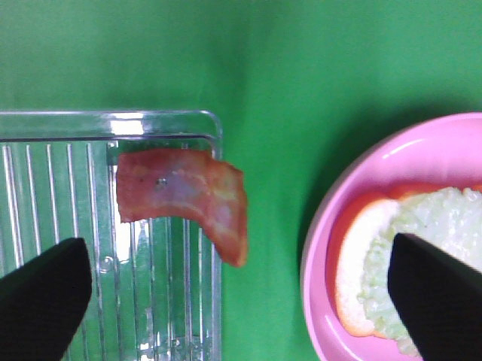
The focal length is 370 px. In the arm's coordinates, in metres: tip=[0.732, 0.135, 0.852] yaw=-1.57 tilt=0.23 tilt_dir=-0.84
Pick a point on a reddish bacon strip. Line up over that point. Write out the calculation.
Reddish bacon strip: at (163, 182)
Spot straight below the gripper: (221, 215)
Gap right in the image: about -0.025 m
Gap up in the image: about -0.004 m
Image right, in the arm's axes = (cos(yaw), sin(yaw)) = (cos(-1.57), sin(-1.57)) = (0.001, -1.000)
Image up, in the arm's axes = (-sin(yaw), cos(yaw)) = (1.000, 0.001)
Move = gap right * image right + gap up * image up = -0.025 * (0.001, -1.000) + (-0.004) * (1.000, 0.001) = (-0.004, 0.025) m
New position = tip + move = (0.732, 0.135) + (-0.004, 0.025) = (0.728, 0.160) m
Length of the move = sqrt((-0.004)^2 + 0.025^2) = 0.025 m
Lined up to begin with (within 0.02 m)? 0.025 >= 0.02, so no
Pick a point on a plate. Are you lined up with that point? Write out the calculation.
Plate: at (437, 150)
Spot straight below the gripper: (221, 215)
Gap right in the image: about 0.152 m
Gap up in the image: about 0.016 m
Image right, in the arm's axes = (cos(yaw), sin(yaw)) = (cos(-1.57), sin(-1.57)) = (0.001, -1.000)
Image up, in the arm's axes = (-sin(yaw), cos(yaw)) = (1.000, 0.001)
Move = gap right * image right + gap up * image up = 0.152 * (0.001, -1.000) + 0.016 * (1.000, 0.001) = (0.016, -0.152) m
New position = tip + move = (0.732, 0.135) + (0.016, -0.152) = (0.748, -0.017) m
Length of the move = sqrt(0.016^2 + (-0.152)^2) = 0.153 m
Lined up (within 0.02 m)? 0.153 >= 0.02, so no
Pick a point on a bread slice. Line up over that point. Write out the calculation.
Bread slice: at (373, 217)
Spot straight below the gripper: (221, 215)
Gap right in the image: about 0.102 m
Gap up in the image: about -0.022 m
Image right, in the arm's axes = (cos(yaw), sin(yaw)) = (cos(-1.57), sin(-1.57)) = (0.001, -1.000)
Image up, in the arm's axes = (-sin(yaw), cos(yaw)) = (1.000, 0.001)
Move = gap right * image right + gap up * image up = 0.102 * (0.001, -1.000) + (-0.022) * (1.000, 0.001) = (-0.022, -0.102) m
New position = tip + move = (0.732, 0.135) + (-0.022, -0.102) = (0.710, 0.033) m
Length of the move = sqrt((-0.022)^2 + (-0.102)^2) = 0.104 m
Lined up to begin with (within 0.02 m)? 0.104 >= 0.02, so no
